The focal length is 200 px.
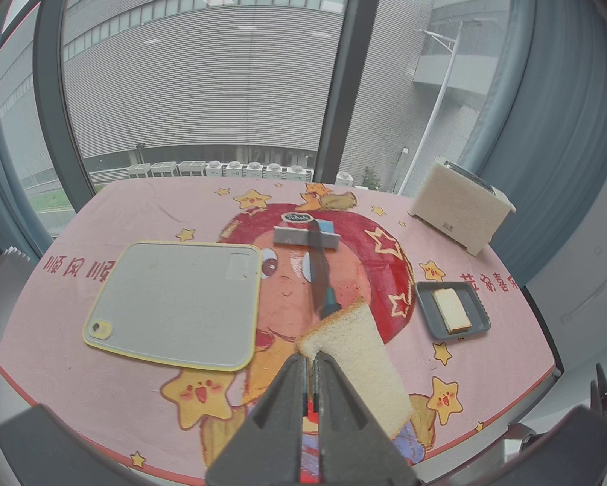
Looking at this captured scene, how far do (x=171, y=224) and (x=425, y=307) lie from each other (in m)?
0.489

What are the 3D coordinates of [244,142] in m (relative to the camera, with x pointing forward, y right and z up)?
(0.843, -0.271, 0.471)

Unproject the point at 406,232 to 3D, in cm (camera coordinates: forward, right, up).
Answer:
(43.2, 24.4, 2.7)

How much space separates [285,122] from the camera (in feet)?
2.594

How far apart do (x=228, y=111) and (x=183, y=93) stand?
222mm

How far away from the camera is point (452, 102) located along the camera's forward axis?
667 millimetres

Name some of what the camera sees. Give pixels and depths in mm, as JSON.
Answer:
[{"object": "teal-handled knife", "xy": [320, 269], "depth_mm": 259}, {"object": "cream toaster", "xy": [460, 205], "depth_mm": 392}, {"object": "dark tray", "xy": [476, 316], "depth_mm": 276}]

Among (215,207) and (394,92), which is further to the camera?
(394,92)

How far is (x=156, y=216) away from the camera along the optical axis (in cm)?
35.8

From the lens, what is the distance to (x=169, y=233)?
0.328 m

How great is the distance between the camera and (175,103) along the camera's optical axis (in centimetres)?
66.7

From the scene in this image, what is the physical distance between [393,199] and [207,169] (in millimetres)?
852

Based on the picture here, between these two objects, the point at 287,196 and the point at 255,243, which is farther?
the point at 287,196

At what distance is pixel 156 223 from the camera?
0.343 metres

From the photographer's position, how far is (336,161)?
764 mm

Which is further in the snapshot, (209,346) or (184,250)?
(184,250)

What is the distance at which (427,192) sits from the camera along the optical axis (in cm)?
43.8

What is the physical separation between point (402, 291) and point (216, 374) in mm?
299
